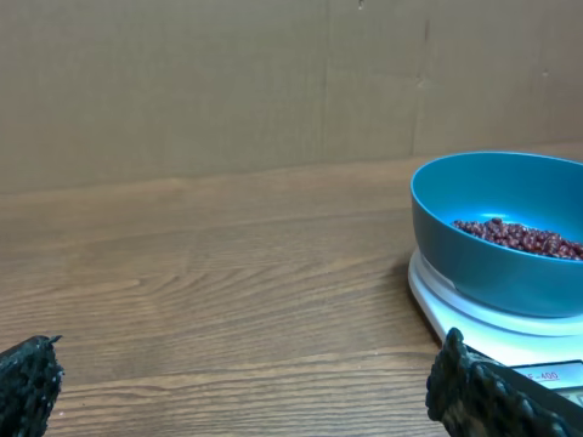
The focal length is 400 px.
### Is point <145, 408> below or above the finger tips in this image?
below

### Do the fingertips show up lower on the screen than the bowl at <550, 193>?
yep

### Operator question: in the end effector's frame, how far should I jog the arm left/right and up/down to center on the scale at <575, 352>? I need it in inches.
8.6 inches to the right, 4.9 inches down

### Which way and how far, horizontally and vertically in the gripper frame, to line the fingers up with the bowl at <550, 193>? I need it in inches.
10.3 inches to the right, 2.3 inches down

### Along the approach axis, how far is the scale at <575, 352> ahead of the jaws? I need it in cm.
about 12.7 centimeters

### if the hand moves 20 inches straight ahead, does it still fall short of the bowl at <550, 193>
nope

